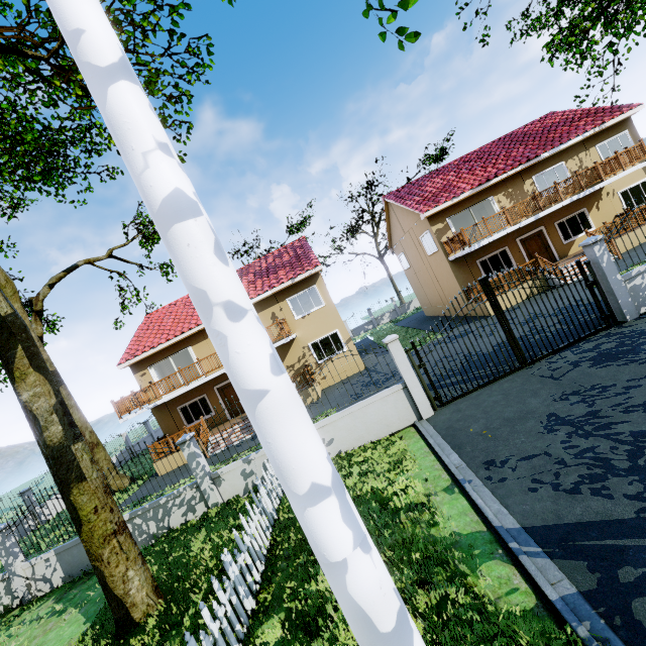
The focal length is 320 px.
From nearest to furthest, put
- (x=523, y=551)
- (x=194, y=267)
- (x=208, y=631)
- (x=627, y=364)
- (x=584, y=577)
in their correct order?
(x=194, y=267)
(x=584, y=577)
(x=523, y=551)
(x=208, y=631)
(x=627, y=364)

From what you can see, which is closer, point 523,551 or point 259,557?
point 523,551

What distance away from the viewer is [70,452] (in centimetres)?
613

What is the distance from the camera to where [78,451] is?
6.23 meters

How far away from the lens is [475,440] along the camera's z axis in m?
7.00

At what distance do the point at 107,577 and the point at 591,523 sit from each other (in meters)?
7.84

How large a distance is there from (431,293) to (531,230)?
7.65 meters

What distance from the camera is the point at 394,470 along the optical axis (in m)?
7.36

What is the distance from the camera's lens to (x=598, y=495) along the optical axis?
4.43 meters

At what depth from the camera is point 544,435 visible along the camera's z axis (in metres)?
6.10

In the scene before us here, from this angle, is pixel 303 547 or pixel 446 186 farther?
pixel 446 186

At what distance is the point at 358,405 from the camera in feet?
30.6

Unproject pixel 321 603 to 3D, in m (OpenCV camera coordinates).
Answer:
(-0.02, 4.10, 4.73)

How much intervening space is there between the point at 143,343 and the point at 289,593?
18.7 metres

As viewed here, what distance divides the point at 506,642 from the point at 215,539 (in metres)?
6.27

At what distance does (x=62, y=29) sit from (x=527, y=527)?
21.3 ft

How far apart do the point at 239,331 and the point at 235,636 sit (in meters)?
5.74

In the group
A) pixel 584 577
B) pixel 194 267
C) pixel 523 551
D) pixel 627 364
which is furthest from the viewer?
pixel 627 364

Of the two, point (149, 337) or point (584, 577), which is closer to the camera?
point (584, 577)

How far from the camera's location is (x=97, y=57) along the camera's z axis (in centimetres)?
136

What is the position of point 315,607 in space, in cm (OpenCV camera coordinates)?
(-11, 415, 472)

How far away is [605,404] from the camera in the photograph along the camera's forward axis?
20.1 feet

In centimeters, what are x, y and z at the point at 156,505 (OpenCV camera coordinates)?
(-492, 540, 958)
